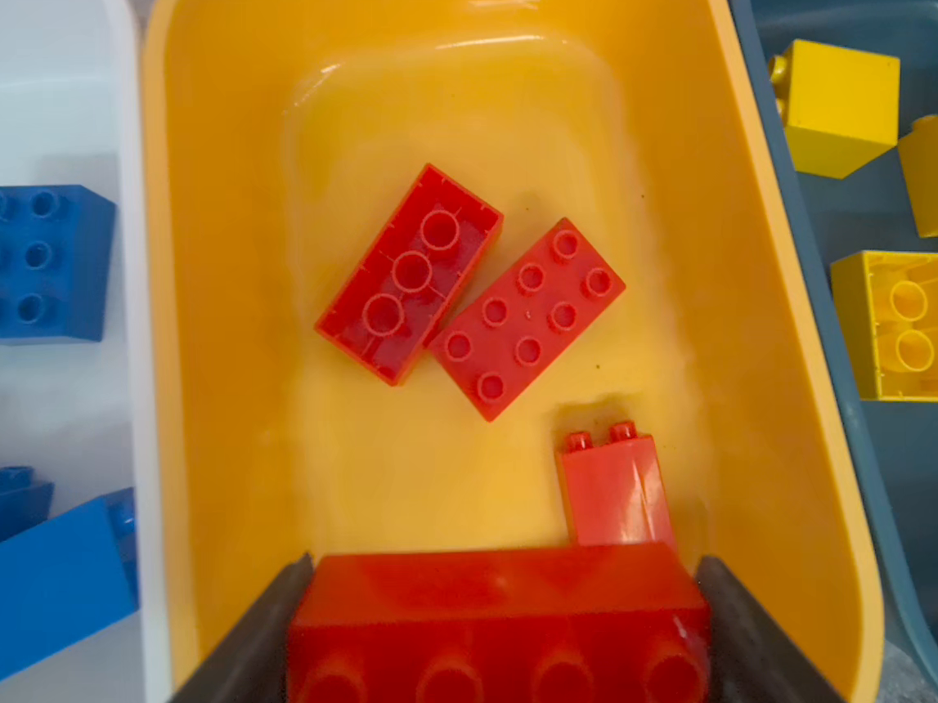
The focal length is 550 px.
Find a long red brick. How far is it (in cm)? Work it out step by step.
Position in the image: (499, 649)
Edge pixels: (288, 658), (708, 658)
Size in pixels = 708 - 288 = 420 px
True size ≈ 6.0 cm
Depth = focal length × true size / size in pixels = 550 × 6.0 / 420 = 7.9 cm
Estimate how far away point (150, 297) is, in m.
0.134
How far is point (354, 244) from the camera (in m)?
0.205
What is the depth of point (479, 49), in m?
0.220
